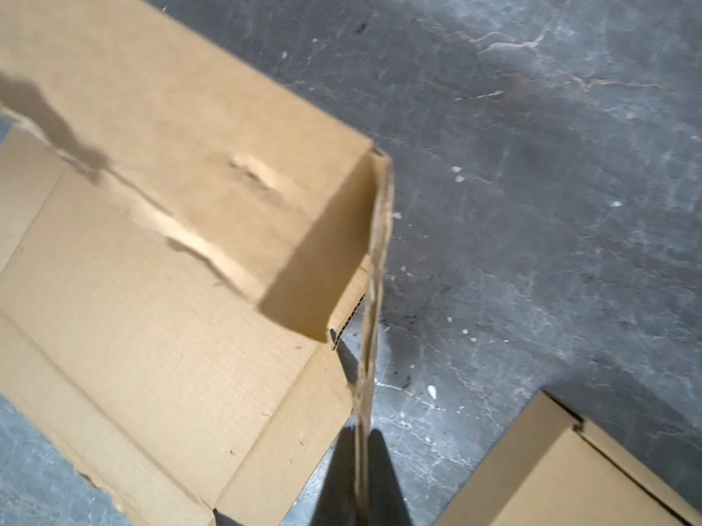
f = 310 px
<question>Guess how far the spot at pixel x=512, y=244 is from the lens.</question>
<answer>22.0 cm.</answer>
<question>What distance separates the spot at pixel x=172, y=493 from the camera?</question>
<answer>25.2 cm.</answer>
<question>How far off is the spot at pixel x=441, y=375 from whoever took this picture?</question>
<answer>22.3 cm.</answer>
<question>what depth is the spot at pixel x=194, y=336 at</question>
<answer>25.2 cm.</answer>
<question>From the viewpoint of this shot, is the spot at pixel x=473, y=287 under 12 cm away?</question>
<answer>No.</answer>
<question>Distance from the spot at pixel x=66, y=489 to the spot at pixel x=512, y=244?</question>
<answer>40.0 cm.</answer>
